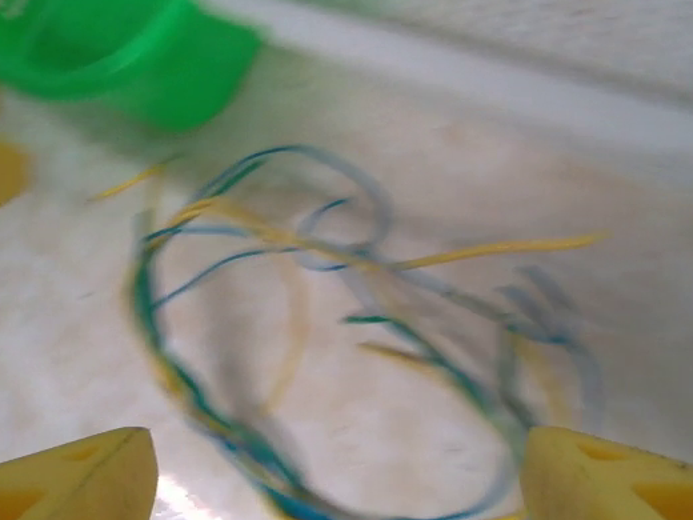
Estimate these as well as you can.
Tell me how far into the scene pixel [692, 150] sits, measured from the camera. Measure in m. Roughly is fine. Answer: 0.14 m
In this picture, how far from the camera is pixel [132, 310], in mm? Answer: 296 mm
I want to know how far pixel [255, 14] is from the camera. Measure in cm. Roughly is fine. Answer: 20 cm
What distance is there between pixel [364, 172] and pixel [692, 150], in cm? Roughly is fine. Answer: 16 cm
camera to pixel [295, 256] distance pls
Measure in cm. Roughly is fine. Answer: 28 cm
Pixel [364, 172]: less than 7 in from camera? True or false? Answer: false
